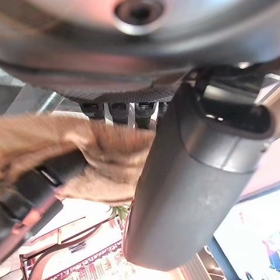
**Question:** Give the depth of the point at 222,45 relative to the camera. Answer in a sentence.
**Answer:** The point at 222,45 sits 52 millimeters from the camera.

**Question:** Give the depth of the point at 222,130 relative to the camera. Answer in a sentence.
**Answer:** The point at 222,130 sits 56 millimeters from the camera.

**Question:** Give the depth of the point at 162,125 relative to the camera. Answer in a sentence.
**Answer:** The point at 162,125 sits 74 millimeters from the camera.

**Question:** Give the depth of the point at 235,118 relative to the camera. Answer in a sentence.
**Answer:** The point at 235,118 sits 64 millimeters from the camera.

